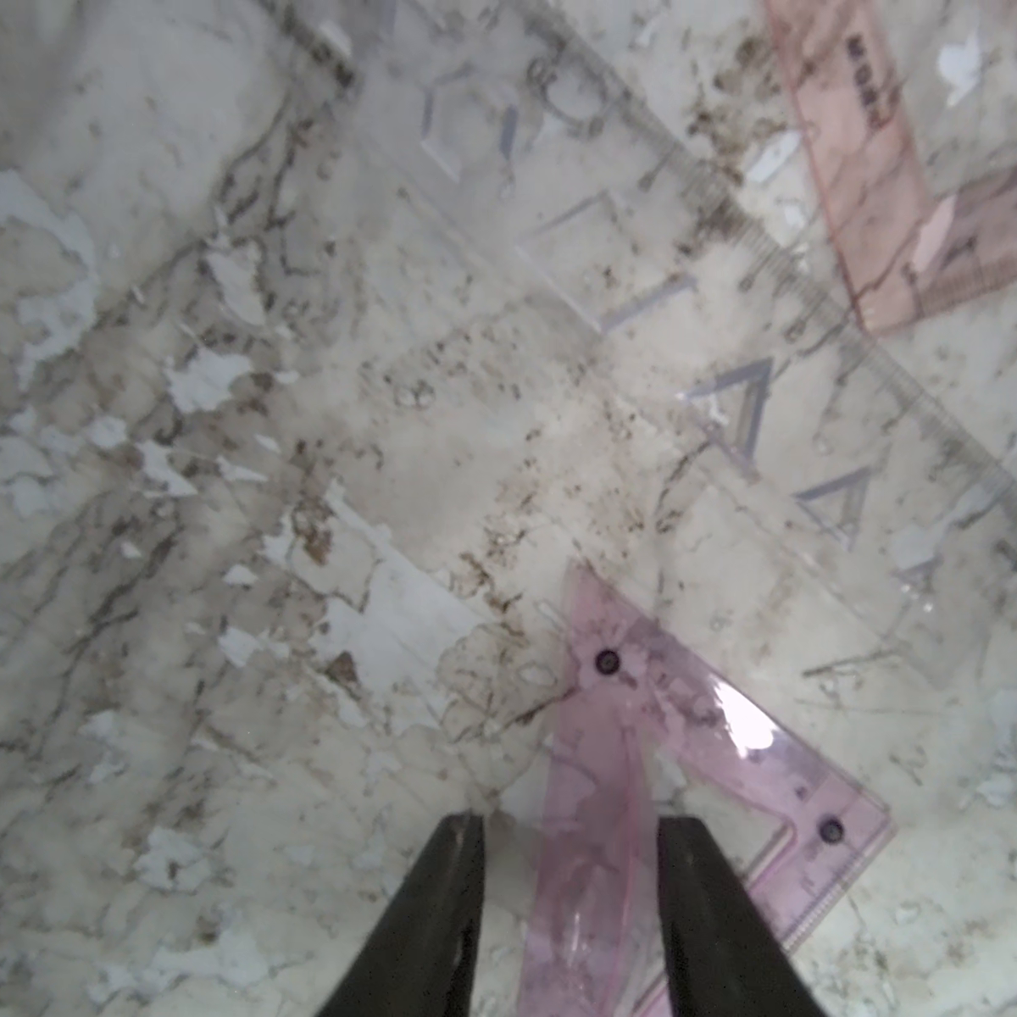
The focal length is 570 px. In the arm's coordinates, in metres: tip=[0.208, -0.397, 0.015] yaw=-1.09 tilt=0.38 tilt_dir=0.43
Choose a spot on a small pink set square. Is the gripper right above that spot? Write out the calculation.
Small pink set square: at (677, 730)
Going straight down, the gripper lands at: (565, 830)
Offset right in the picture ≈ 0.020 m
Offset up in the picture ≈ 0.016 m
Picture right, in the arm's axes = (cos(yaw), sin(yaw)) = (cos(-1.09), sin(-1.09)) = (0.462, -0.887)
Picture up, in the arm's axes = (-sin(yaw), cos(yaw)) = (0.887, 0.462)
Move = offset right · picture right + offset up · picture up = 0.020 · (0.462, -0.887) + 0.016 · (0.887, 0.462) = (0.023, -0.010) m
New position = tip + move = (0.208, -0.397) + (0.023, -0.010) = (0.231, -0.407) m
Length of the move = √(0.023² + (-0.010)²) = 0.025 m
Lined up (within 0.02 m)? 0.025 ≥ 0.02, so no
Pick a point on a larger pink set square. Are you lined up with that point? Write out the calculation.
Larger pink set square: at (977, 177)
Going straight down, the gripper lands at: (565, 830)
Offset right in the picture ≈ 0.063 m
Offset up in the picture ≈ 0.098 m
Picture right, in the arm's axes = (cos(yaw), sin(yaw)) = (cos(-1.09), sin(-1.09)) = (0.462, -0.887)
Picture up, in the arm's axes = (-sin(yaw), cos(yaw)) = (0.887, 0.462)
Move = offset right · picture right + offset up · picture up = 0.063 · (0.462, -0.887) + 0.098 · (0.887, 0.462) = (0.116, -0.011) m
New position = tip + move = (0.208, -0.397) + (0.116, -0.011) = (0.324, -0.408) m
Length of the move = √(0.116² + (-0.011)²) = 0.117 m
Lined up (within 0.02 m)? 0.117 ≥ 0.02, so no
